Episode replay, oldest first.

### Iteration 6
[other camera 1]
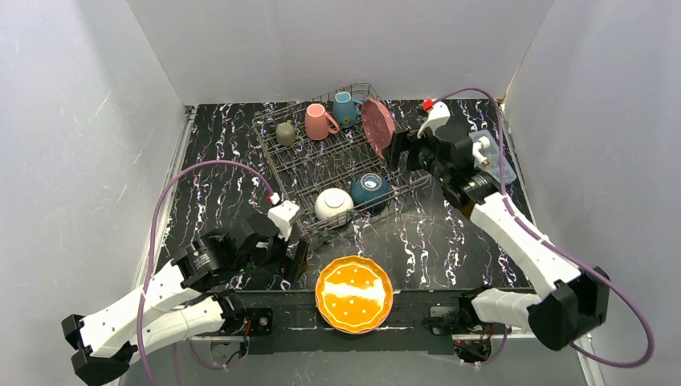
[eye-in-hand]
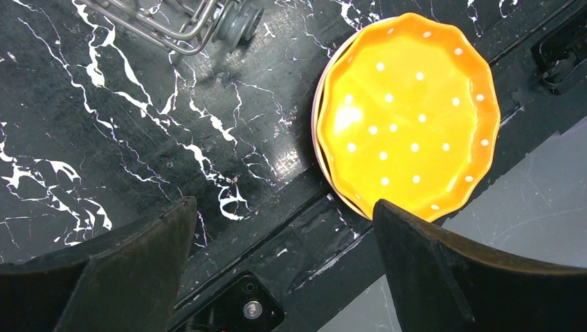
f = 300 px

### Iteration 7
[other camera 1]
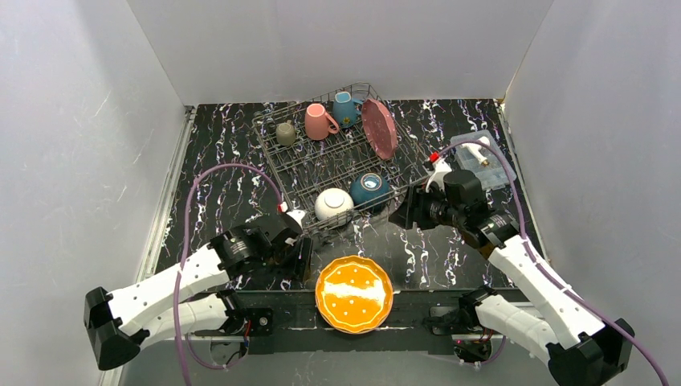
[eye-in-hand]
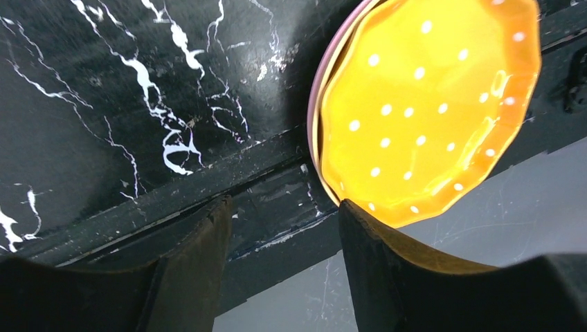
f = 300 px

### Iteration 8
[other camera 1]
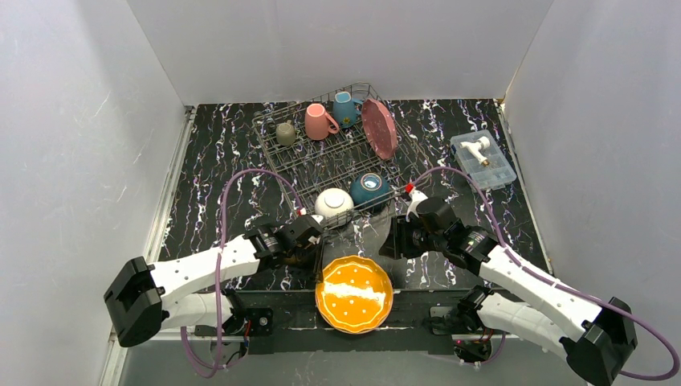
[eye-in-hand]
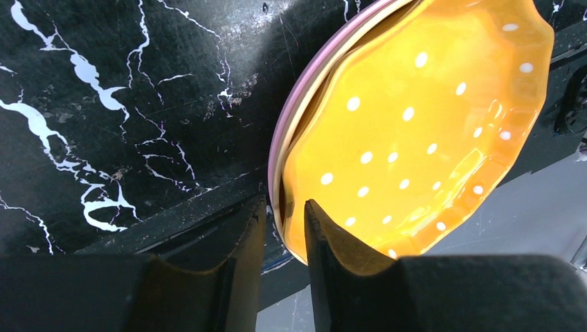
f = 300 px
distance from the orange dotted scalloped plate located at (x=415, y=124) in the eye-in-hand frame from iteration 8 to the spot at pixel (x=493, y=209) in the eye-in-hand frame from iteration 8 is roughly 0.24 m
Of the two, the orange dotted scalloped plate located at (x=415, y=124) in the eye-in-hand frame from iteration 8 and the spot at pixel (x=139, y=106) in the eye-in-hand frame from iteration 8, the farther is the orange dotted scalloped plate located at (x=415, y=124) in the eye-in-hand frame from iteration 8.
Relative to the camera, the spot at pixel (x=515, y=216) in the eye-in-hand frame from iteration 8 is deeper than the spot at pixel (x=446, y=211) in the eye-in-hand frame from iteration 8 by 0.13 m.
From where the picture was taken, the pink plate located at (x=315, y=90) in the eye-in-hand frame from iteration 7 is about 0.19 m away.
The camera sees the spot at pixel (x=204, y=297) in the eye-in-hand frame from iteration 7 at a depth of 0.10 m.
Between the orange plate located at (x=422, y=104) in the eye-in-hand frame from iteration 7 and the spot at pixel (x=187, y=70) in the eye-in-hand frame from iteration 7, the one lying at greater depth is the orange plate located at (x=422, y=104) in the eye-in-hand frame from iteration 7.
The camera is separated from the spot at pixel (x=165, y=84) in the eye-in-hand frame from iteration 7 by 0.20 m.
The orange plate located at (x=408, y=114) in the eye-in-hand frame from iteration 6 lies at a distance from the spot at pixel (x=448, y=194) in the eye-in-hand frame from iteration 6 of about 0.09 m.
